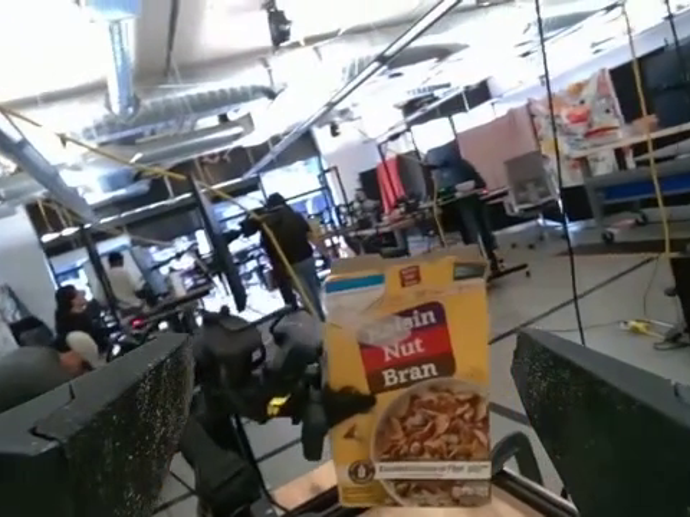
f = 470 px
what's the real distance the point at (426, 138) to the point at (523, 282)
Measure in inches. 78.1 in
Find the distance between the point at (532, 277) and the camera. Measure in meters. 4.701 m
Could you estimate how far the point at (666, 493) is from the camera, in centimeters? 6.7 cm
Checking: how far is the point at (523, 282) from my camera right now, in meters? 4.625 m
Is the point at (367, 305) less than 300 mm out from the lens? No
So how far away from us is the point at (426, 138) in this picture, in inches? 214.8 in
